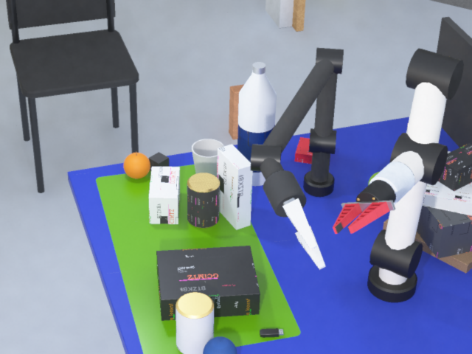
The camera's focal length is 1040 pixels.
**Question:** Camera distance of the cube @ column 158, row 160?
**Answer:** 2.55 meters

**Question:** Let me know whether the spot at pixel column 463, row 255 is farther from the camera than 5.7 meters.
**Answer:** no

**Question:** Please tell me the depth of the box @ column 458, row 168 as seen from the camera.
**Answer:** 2.26 meters

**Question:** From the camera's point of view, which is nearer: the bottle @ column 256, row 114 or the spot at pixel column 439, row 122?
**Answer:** the spot at pixel column 439, row 122

